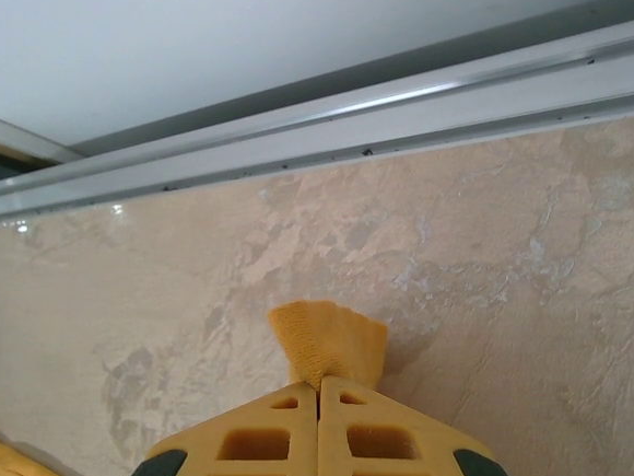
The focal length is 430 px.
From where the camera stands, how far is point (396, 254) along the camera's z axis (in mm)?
234

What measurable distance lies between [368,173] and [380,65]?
0.113m

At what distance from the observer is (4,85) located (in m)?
0.379

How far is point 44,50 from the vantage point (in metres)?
0.325

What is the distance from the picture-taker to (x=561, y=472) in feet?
0.590

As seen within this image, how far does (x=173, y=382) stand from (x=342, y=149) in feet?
0.624

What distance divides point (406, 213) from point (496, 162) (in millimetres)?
53

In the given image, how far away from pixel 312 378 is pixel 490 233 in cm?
15.4

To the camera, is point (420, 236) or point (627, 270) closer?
point (627, 270)

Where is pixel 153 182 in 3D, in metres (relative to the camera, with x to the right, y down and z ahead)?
(-0.130, -0.044, 0.342)

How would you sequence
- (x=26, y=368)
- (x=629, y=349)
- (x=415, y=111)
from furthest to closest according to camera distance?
(x=26, y=368) > (x=415, y=111) > (x=629, y=349)

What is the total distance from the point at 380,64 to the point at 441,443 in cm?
29.9

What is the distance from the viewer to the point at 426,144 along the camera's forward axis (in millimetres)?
246

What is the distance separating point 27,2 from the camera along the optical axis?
27.6cm

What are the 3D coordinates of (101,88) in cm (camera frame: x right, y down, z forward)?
(-18.8, -13.1, 37.6)

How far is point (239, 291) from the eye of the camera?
277mm

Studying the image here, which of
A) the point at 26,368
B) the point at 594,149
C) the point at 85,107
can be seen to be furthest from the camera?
the point at 85,107

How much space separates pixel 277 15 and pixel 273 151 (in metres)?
0.086

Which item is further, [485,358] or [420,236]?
[420,236]

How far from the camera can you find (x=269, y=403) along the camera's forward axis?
0.079 m

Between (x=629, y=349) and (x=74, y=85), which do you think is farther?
(x=74, y=85)

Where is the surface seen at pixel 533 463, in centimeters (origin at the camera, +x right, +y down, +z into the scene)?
(9.5, 9.8, 18.5)

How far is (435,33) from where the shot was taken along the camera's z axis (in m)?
0.280
